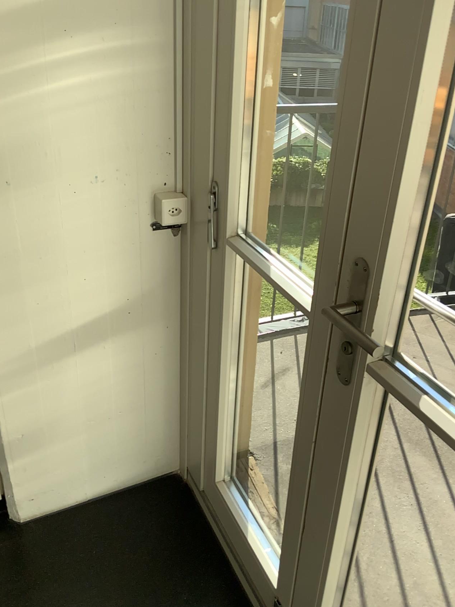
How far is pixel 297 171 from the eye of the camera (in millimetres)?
1641

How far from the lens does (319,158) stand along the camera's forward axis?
164cm

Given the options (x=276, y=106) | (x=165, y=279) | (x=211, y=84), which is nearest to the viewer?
(x=211, y=84)

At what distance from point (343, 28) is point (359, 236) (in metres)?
0.86

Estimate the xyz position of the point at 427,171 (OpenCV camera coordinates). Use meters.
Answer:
(0.28, -0.19, 0.80)

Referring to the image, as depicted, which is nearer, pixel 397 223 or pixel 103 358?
pixel 397 223

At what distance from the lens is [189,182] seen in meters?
1.42

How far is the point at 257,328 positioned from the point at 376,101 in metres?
1.13

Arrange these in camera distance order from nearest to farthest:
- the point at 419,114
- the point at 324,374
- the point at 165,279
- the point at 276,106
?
the point at 419,114, the point at 324,374, the point at 276,106, the point at 165,279

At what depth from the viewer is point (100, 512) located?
5.96 ft

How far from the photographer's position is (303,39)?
1.45 meters

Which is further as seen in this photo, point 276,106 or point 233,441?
point 233,441

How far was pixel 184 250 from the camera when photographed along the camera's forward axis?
1531 mm

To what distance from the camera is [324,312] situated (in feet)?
3.26

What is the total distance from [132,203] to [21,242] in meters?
0.29

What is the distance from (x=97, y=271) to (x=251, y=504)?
2.56 ft

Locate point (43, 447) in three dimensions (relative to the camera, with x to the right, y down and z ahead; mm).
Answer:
(-537, 420, 1691)

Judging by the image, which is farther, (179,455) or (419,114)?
(179,455)

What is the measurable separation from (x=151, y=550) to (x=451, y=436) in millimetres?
1184

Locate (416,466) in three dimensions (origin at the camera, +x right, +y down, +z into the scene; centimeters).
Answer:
(66, 57, 201)

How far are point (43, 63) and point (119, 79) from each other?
0.17m

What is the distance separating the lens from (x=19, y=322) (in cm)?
147

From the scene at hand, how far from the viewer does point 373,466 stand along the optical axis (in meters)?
1.96
